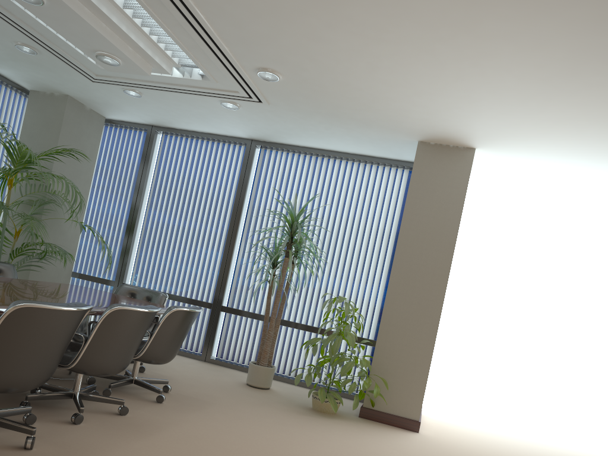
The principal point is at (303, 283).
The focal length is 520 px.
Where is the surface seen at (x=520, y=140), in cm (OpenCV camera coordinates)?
(207, -137, 501)

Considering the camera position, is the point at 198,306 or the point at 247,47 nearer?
the point at 247,47

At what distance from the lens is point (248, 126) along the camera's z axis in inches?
254

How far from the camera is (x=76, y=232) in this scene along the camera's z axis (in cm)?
740

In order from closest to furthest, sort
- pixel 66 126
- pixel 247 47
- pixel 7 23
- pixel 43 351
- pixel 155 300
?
pixel 43 351
pixel 247 47
pixel 7 23
pixel 155 300
pixel 66 126

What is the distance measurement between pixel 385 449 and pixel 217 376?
2.40 metres

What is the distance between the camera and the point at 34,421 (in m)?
3.38

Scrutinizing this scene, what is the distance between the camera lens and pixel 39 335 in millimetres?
2846

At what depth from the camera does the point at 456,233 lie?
216 inches

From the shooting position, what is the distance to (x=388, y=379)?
219 inches

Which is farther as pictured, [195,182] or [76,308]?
[195,182]

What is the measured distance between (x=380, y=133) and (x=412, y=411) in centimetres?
299

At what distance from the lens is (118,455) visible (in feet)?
10.4

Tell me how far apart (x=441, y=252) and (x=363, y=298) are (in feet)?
4.76

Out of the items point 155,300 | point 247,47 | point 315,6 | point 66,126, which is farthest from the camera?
point 66,126

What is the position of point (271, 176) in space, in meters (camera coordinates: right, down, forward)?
(-0.44, -1.46, 7.08)

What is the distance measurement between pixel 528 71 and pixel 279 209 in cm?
382

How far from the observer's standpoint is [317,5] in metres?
3.40

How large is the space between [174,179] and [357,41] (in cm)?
424

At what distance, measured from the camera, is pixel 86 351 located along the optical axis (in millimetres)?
3532

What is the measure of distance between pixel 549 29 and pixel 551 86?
778 millimetres

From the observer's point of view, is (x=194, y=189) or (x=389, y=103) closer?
(x=389, y=103)

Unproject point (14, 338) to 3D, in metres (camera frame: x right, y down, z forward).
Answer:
(-1.52, 0.29, 2.75)
